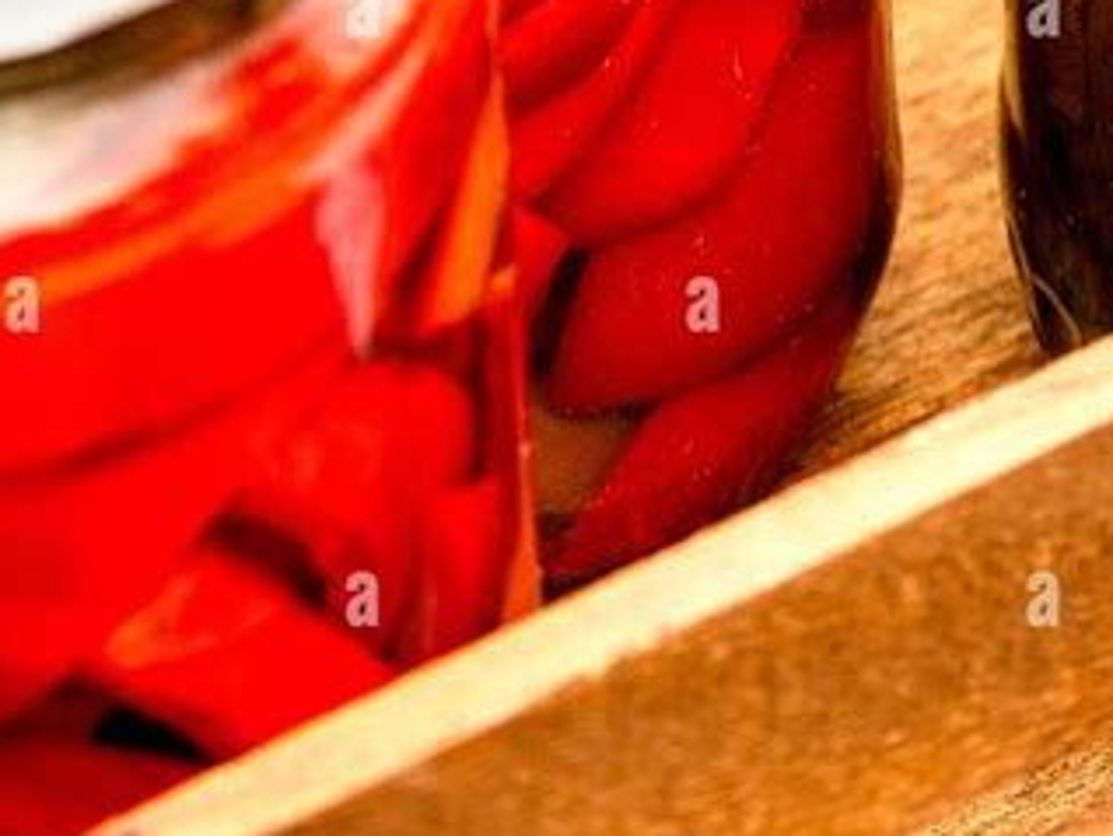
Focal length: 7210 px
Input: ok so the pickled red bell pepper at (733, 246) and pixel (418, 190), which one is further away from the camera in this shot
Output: pickled red bell pepper at (733, 246)
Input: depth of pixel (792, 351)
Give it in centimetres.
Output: 65.0
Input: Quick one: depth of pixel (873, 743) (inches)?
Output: 22.5
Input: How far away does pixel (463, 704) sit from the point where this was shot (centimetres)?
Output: 54.2
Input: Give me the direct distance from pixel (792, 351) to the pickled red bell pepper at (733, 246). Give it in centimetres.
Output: 1.9
